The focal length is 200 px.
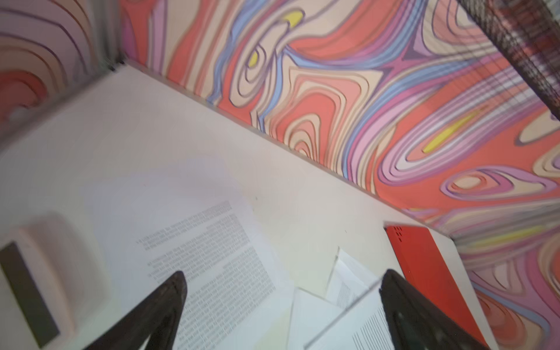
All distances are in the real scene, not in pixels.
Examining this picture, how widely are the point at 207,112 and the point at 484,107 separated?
610 mm

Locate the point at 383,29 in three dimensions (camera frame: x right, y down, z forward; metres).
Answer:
(0.184, -0.240, 0.353)

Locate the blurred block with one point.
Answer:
(38, 268)

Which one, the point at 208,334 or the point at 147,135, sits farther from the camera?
the point at 147,135

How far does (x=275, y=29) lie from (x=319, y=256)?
1.388 feet

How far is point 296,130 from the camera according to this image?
1.701 feet

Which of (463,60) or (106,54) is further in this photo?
(106,54)

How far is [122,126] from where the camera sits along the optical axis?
33.4 centimetres

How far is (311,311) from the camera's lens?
33.3cm

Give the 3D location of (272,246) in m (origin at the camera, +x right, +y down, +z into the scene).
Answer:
(-0.016, 0.128, 0.360)

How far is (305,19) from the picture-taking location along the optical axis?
0.36m

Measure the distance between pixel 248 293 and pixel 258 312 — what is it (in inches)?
1.09

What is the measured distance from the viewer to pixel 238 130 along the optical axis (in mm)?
467

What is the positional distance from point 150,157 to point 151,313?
1.057ft

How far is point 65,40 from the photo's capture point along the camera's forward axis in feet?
1.07

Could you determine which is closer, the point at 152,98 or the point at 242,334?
the point at 242,334

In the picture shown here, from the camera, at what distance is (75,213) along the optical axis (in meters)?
0.25

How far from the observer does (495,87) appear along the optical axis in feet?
1.30
